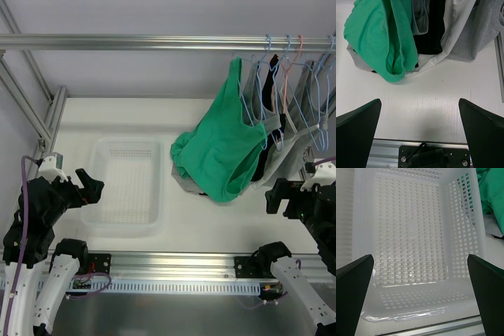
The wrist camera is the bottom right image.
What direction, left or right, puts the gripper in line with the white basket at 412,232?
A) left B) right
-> A) left
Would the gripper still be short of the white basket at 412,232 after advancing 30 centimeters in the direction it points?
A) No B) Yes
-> A) No
